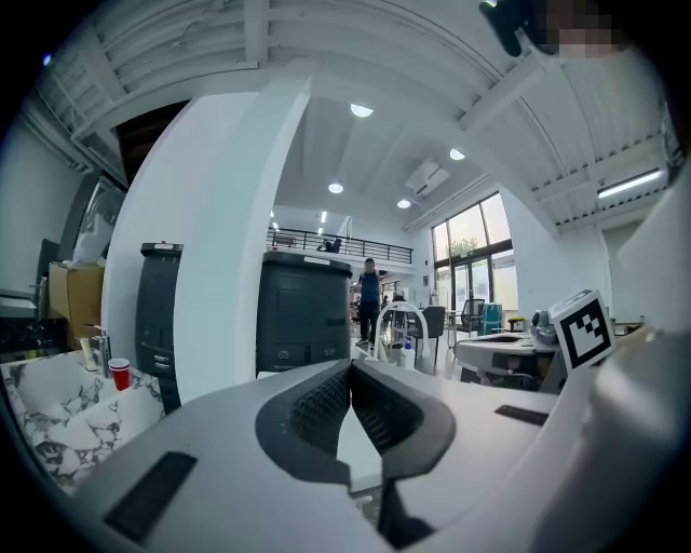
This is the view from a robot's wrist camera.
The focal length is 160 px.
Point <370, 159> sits 4460 millimeters from the camera.
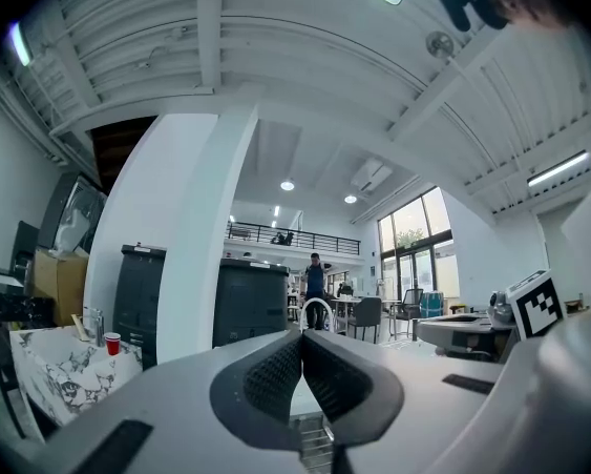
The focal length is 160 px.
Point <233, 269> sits 973 millimeters from the camera.
